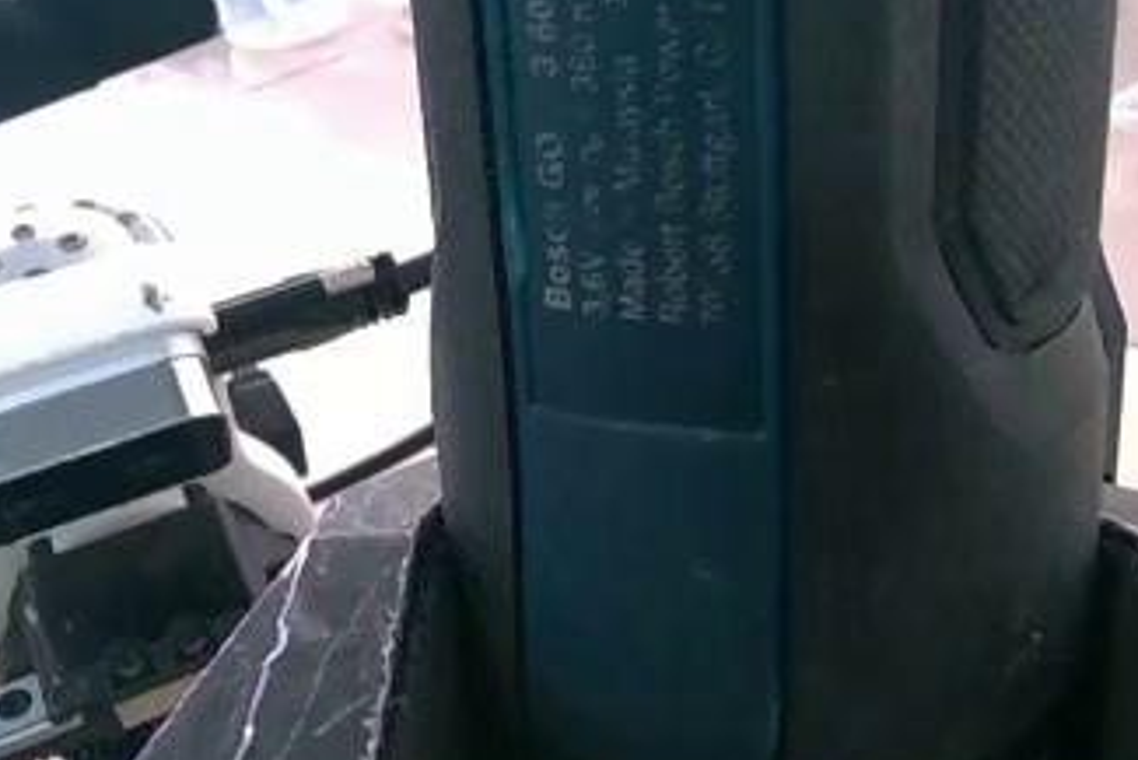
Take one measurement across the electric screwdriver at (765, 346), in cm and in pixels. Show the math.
Actual size ≈ 3.5 cm
Edge pixels: (435, 346), (1104, 346)
Size in pixels = 1104 − 435 = 669 px
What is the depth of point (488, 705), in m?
0.08
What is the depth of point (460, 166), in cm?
6.7
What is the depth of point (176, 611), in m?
0.22
